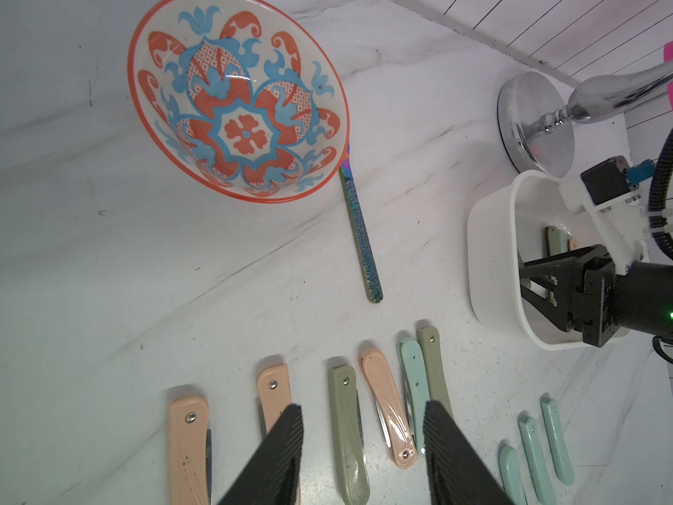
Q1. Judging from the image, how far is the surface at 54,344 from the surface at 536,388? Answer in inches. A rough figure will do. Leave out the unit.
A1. 18

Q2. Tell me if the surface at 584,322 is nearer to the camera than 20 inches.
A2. Yes

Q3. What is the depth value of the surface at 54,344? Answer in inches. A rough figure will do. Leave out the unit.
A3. 6

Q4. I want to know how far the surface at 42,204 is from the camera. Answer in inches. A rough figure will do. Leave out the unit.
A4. 7

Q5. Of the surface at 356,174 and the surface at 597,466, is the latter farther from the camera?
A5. Yes

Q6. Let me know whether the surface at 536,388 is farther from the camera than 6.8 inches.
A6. Yes

